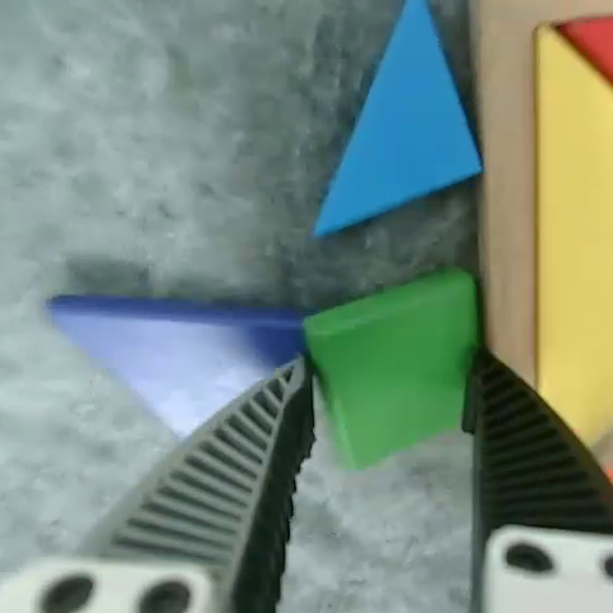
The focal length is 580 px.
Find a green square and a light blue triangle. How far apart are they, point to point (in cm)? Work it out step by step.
Green square: pixel (393, 365), depth ≈ 11.4 cm
Light blue triangle: pixel (408, 127), depth ≈ 10.1 cm
Offset in the image plane ≈ 4.3 cm
Depth offset = 11.4 - 10.1 = 1.3 cm
Straight-line distance = √(offset in the image plane² + depth offset²) = √(4.3² + 1.3²) = 4.5 cm
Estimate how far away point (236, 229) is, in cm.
11.6
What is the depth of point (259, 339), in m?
0.115
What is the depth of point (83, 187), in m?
0.113
